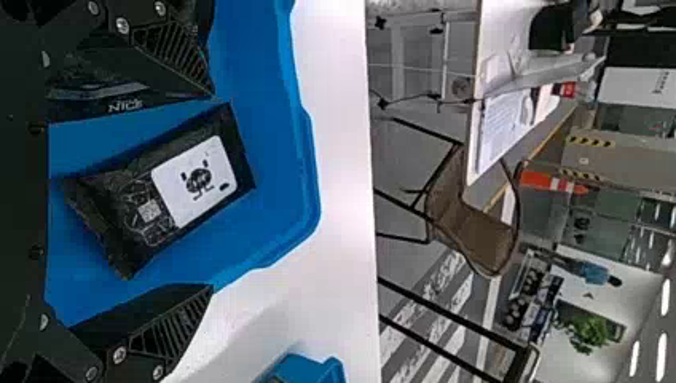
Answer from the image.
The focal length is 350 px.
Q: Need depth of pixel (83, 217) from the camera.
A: approx. 0.231 meters
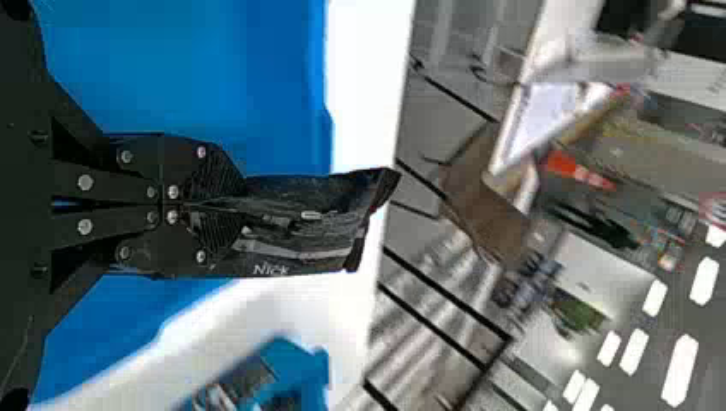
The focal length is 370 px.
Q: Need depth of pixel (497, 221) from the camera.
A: approx. 1.866 meters
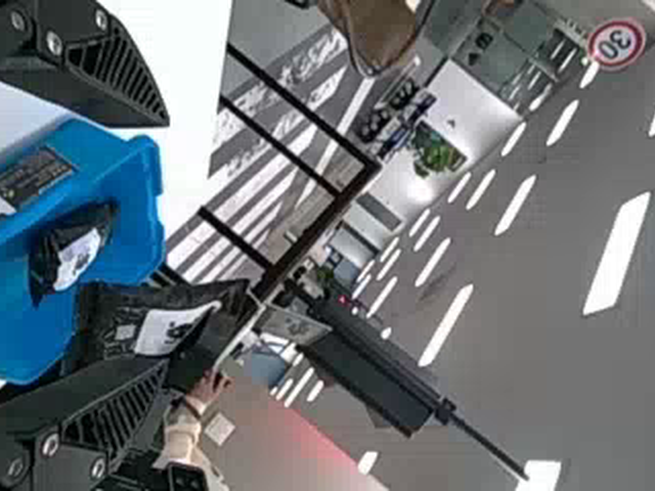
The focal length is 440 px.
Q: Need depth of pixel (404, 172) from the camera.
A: approx. 9.615 meters
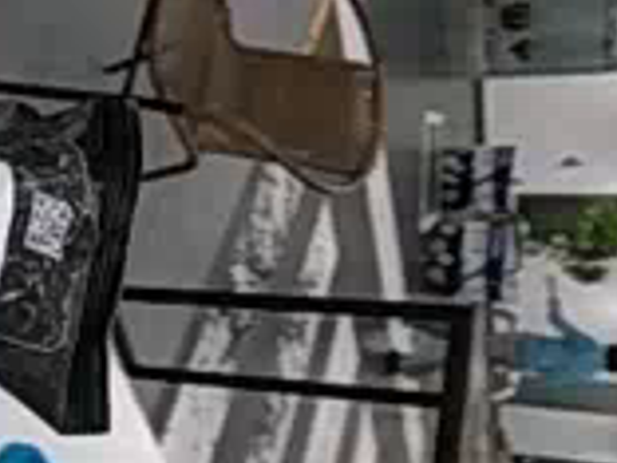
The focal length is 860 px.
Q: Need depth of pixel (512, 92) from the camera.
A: approx. 9.693 meters
